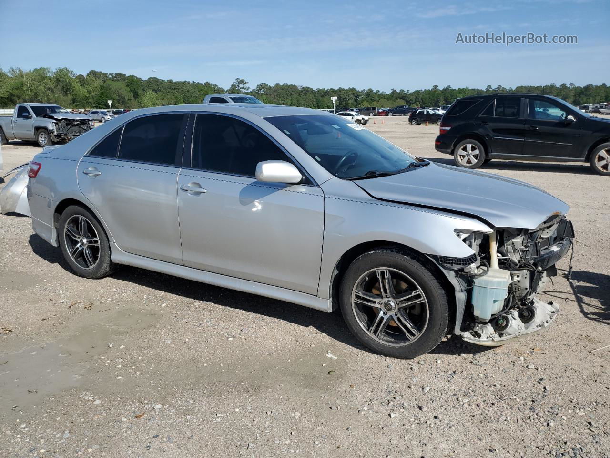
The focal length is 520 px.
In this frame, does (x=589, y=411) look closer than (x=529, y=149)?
Yes

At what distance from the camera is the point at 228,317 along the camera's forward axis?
455cm

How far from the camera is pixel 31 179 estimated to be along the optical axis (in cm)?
562

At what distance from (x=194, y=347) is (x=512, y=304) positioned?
2361mm

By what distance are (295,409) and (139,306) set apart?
222 centimetres

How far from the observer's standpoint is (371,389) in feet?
11.2

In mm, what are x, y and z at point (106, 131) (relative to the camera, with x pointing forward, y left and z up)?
(5121, 1954, 955)

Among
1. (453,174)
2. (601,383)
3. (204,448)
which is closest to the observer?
(204,448)

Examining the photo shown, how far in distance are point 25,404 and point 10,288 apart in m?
2.41

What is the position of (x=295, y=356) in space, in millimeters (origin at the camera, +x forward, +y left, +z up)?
(3867, 69, -948)

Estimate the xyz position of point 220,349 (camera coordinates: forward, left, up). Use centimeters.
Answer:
(397, 64, -92)

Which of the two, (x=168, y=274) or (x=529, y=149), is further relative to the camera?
(x=529, y=149)

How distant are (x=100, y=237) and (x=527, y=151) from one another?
1075cm

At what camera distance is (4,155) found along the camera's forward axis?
18.7 meters

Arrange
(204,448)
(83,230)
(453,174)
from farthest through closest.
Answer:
(83,230), (453,174), (204,448)

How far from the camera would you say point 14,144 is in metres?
23.3

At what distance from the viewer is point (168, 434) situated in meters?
2.97

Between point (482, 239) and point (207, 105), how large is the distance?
8.78ft

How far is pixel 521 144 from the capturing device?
12.7m

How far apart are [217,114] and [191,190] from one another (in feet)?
2.30

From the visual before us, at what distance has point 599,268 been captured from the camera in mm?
5492

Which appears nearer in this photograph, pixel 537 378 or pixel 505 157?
pixel 537 378

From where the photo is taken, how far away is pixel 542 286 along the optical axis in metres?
4.03
